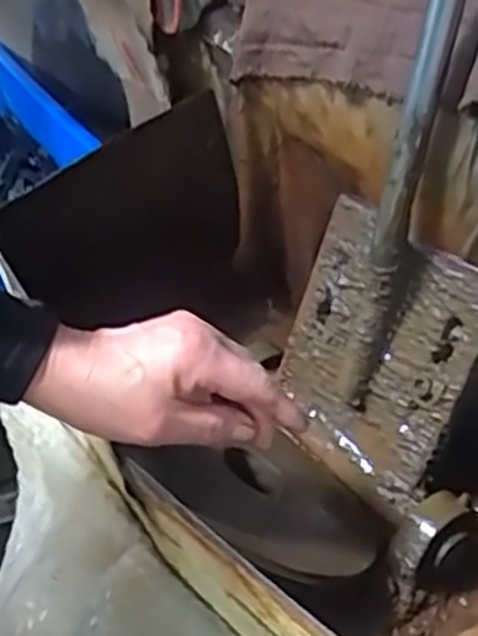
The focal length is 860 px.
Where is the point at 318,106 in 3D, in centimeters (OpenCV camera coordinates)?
(5.5, -14.3, 59.8)

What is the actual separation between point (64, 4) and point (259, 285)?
0.34m

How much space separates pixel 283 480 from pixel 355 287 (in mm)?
146

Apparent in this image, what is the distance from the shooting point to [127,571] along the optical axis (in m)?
0.54

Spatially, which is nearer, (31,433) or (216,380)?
(216,380)

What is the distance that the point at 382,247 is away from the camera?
1.771 ft

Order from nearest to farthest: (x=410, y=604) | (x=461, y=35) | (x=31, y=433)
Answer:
(x=461, y=35) < (x=410, y=604) < (x=31, y=433)

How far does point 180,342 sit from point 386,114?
0.21m

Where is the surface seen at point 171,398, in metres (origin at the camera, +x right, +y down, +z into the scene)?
(-0.034, 0.042, 0.437)

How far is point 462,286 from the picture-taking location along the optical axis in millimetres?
533

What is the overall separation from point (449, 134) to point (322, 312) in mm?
166

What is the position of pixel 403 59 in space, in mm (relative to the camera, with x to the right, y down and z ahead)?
(96, -149, 511)

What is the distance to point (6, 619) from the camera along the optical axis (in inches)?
22.98

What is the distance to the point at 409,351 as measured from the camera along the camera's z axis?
1.877ft

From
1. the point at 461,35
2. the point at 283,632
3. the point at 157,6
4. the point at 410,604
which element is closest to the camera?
the point at 283,632

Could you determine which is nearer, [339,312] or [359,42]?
[359,42]

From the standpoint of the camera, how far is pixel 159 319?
17.99 inches

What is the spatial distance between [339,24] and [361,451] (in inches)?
11.27

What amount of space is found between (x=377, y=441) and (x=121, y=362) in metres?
0.23

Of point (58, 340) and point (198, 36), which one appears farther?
point (198, 36)

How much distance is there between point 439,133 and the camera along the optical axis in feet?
1.72

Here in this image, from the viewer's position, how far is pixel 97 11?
0.74 meters

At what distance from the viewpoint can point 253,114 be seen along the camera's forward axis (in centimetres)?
68.5
